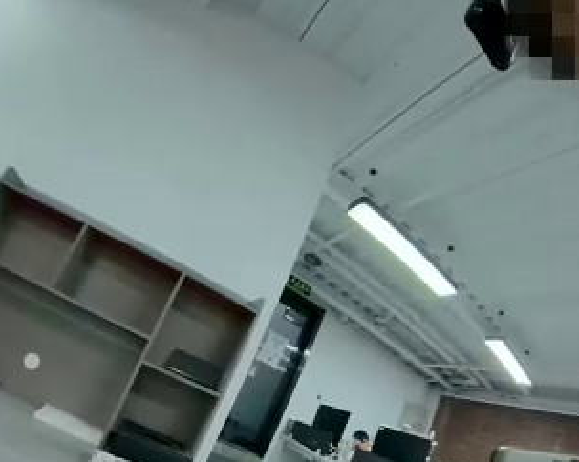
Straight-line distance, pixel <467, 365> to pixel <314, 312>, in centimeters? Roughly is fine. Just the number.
253

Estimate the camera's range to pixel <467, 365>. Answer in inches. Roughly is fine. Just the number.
157

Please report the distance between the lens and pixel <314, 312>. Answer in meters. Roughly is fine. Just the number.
4.27

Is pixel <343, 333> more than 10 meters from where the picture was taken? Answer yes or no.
no

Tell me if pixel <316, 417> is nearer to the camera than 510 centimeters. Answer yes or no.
yes

